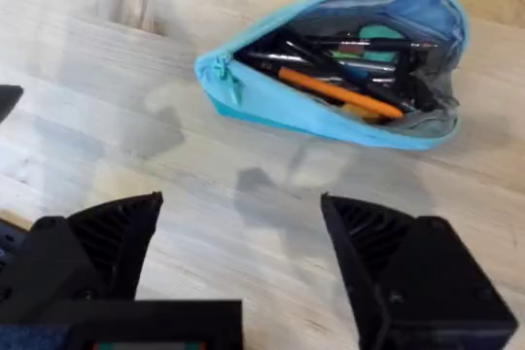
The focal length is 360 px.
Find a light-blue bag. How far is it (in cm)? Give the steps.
Position in the image: (251, 97)
Endpoints: (196, 74), (450, 74)
Span in pixels = 450 − 196 = 254 px
Actual span ≈ 22.2 cm
Distance from the camera = focal length × actual span / span in pixels = 360 × 22.2 / 254 = 31.5 cm
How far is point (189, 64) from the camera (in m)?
0.398
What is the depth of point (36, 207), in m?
0.469
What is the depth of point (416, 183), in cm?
34.8
